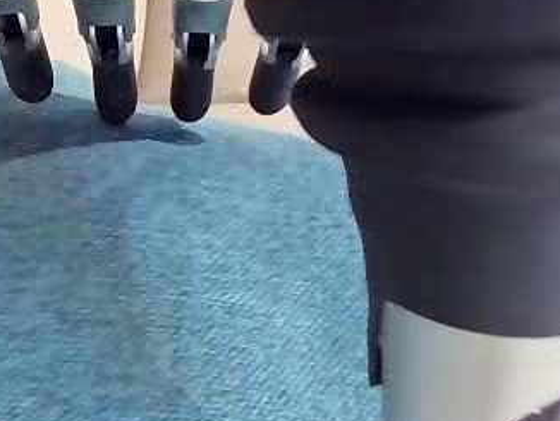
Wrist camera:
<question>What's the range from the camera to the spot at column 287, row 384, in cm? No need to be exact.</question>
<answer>15</answer>
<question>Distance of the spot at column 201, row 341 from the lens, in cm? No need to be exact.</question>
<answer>15</answer>
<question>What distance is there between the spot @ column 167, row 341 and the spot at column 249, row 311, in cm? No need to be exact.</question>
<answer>3</answer>
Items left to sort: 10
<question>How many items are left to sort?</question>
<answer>10 items</answer>
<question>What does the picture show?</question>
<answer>Black-tipped robotic fingers and a large black and white part are seen close up against a blue fabric surface.</answer>
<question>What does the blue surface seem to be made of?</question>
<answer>Woven fabric, like denim</answer>
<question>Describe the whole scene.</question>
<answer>A textured blue fabric fills much of the view, with a pale beige area behind it at the top. Four grey mechanical fingers with black tips hang down along the top edge, and a shadow falls on the fabric at the left. A large black part with a whitish section below it fills the right side.</answer>
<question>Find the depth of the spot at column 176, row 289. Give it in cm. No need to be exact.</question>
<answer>15</answer>
